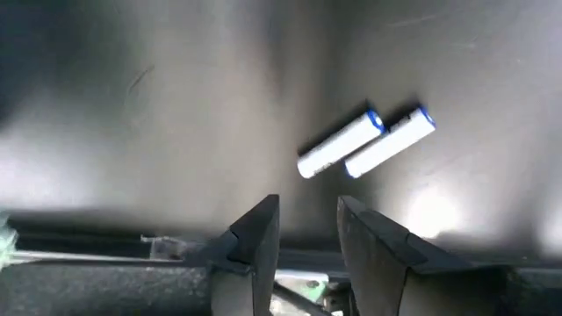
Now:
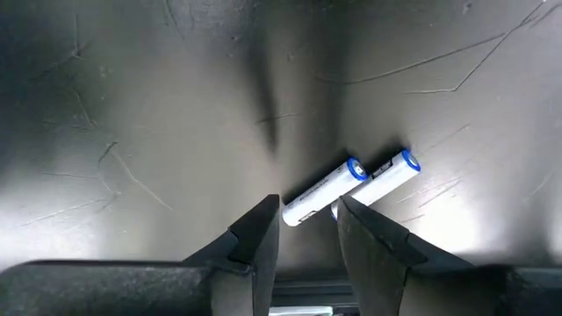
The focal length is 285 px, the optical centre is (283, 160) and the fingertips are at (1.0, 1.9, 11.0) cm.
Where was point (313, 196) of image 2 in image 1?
[330, 146]
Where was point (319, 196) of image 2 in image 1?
[335, 147]
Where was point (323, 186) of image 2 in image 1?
[340, 137]
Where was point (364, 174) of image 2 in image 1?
[383, 126]
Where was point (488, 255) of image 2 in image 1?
[477, 242]
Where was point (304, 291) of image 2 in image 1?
[302, 259]
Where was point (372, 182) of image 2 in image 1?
[388, 136]
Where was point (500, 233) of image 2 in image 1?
[491, 217]
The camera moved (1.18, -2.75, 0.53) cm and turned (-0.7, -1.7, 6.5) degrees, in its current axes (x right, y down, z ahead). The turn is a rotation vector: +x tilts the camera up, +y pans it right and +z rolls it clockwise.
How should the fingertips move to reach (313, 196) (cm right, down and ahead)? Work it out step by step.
Match in image 1: (330, 146)
Lens distortion: small
Without the rotation = (330, 146) rotated by (0.7, 1.7, -6.5) degrees = (337, 137)
Parallax in y = 137 − 196 = -59 px
Pixels from centre = 137 − 160 = -23 px
Depth = (focal length × move down − pixels from centre × move ahead) / parallax = (285 × (-2.75) − (-23) × 0.53) / (-59) = (-783.75 − (-12.19)) / (-59) = -771.56 / (-59) = 13.1 cm
Right of the camera = (x − centre x) × depth / focal length = (313 − 283) × 13.1 / 285 = 1.4 cm
Down from the camera = (y − centre y) × depth / focal length = (196 − 160) × 13.1 / 285 = 1.7 cm
From the fingertips = (right, down, depth) − fingertips = (1.4, 1.7, 13.1) − (1.0, 1.9, 11.0) = (0.4, -0.2, 2.1) cm
If I closed now, would that point be between the fingertips? no
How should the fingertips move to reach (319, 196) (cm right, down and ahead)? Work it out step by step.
Match in image 1: (335, 147)
Lens distortion: small
Without the rotation = (335, 147) rotated by (0.7, 1.7, -6.5) degrees = (342, 137)
Parallax in y = 137 − 196 = -59 px
Pixels from centre = 137 − 160 = -23 px
Depth = (focal length × move down − pixels from centre × move ahead) / parallax = (285 × (-2.75) − (-23) × 0.53) / (-59) = (-783.75 − (-12.19)) / (-59) = -771.56 / (-59) = 13.1 cm
Right of the camera = (x − centre x) × depth / focal length = (319 − 283) × 13.1 / 285 = 1.7 cm
Down from the camera = (y − centre y) × depth / focal length = (196 − 160) × 13.1 / 285 = 1.7 cm
From the fingertips = (right, down, depth) − fingertips = (1.7, 1.7, 13.1) − (1.0, 1.9, 11.0) = (0.7, -0.2, 2.1) cm
If I closed now, would that point be between the fingertips? no
